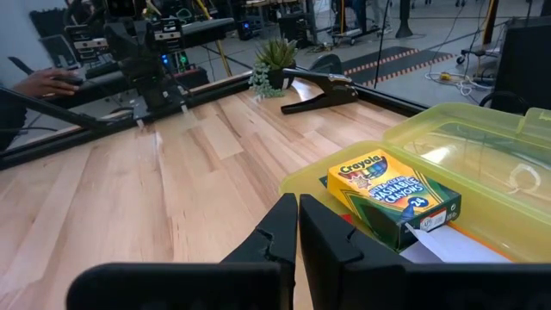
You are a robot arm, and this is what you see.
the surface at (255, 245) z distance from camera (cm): 6.5
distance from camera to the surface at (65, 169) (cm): 52.9
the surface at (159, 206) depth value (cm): 36.7
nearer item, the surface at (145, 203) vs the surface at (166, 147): surface at (145, 203)
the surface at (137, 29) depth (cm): 47.2
